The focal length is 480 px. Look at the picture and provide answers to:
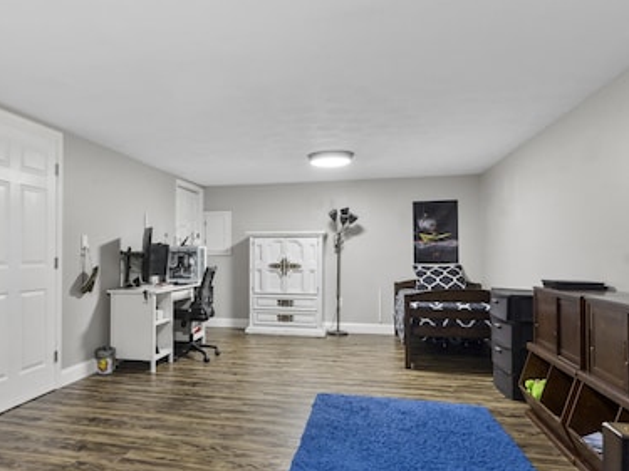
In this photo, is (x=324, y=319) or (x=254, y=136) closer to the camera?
(x=254, y=136)

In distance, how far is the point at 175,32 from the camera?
2395 millimetres

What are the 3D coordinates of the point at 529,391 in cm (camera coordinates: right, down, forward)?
(150, 113, 369)

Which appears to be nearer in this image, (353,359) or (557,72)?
(557,72)

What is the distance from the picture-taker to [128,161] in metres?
5.14

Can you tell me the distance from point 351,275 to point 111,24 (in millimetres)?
5605

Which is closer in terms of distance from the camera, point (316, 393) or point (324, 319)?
point (316, 393)

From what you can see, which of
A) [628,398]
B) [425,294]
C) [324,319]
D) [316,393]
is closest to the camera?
[628,398]

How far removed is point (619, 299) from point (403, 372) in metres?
2.44

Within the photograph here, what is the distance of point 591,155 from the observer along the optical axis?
3819mm

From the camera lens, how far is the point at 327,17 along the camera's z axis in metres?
2.37

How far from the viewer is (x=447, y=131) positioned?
15.3 ft

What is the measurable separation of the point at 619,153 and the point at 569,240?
3.08 feet

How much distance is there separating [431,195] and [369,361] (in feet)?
9.67

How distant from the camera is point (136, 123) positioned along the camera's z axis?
3906 mm

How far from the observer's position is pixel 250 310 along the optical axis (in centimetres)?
710

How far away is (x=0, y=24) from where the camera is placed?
217cm

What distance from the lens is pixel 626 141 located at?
11.0 feet

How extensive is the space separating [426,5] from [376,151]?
3076mm

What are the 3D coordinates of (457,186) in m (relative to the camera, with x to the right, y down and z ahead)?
(1.96, -0.68, 7.29)

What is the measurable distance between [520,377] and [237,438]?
88.0 inches

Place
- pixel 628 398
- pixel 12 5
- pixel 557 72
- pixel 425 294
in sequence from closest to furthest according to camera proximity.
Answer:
1. pixel 12 5
2. pixel 628 398
3. pixel 557 72
4. pixel 425 294

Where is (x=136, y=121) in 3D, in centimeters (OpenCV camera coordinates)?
(-151, -96, 386)
